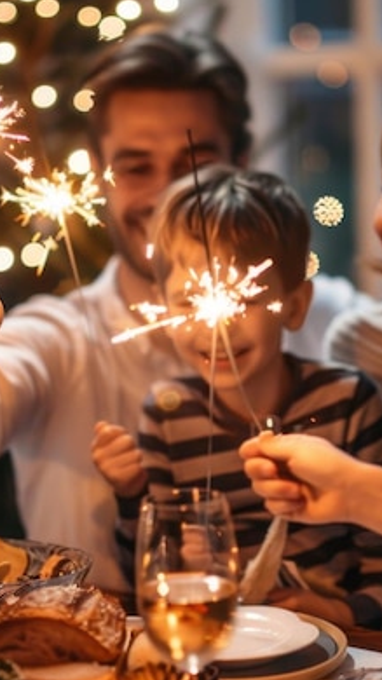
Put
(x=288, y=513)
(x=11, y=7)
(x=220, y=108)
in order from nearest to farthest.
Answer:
(x=288, y=513), (x=220, y=108), (x=11, y=7)

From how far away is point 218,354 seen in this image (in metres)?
1.95

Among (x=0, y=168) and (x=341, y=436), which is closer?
(x=341, y=436)

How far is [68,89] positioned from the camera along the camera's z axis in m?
3.15

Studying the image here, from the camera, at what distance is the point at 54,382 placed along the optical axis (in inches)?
95.0

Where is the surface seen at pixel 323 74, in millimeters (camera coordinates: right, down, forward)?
(290, -582, 3526)

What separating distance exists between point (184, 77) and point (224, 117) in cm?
9

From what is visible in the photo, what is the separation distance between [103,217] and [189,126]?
0.29m

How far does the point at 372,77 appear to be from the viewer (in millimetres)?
3440

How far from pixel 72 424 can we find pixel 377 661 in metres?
0.98

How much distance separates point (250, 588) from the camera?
1.74 metres

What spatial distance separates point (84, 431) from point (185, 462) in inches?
12.9

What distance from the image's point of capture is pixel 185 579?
130 centimetres

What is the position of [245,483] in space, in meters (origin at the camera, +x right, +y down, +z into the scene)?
(0.07, 0.19, 2.10)

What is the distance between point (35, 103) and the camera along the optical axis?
262 cm

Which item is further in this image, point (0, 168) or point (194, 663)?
point (0, 168)

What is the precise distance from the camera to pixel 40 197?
1759mm

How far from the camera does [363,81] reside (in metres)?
3.45

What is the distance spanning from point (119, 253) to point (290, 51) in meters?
1.28

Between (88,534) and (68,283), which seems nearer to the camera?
(88,534)

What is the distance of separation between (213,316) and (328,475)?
0.21m

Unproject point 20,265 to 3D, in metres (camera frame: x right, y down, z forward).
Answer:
(-0.33, -0.14, 3.14)

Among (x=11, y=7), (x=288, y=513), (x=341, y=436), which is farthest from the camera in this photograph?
(x=11, y=7)
